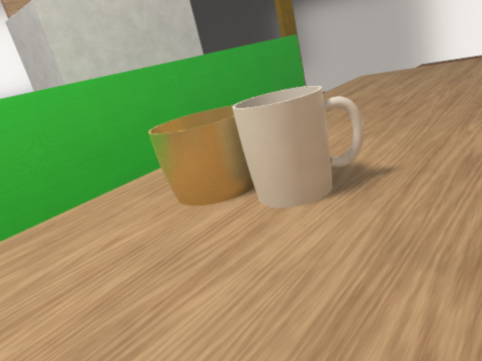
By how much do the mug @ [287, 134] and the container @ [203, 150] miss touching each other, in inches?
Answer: 0.2 inches
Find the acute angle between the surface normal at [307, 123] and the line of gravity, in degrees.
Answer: 89 deg
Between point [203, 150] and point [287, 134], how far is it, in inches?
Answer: 3.7 inches
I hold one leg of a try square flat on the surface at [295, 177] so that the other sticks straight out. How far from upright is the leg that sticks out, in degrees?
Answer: 86 deg
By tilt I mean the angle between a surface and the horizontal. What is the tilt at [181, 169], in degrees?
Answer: 86 deg
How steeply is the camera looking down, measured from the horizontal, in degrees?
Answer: 18 deg
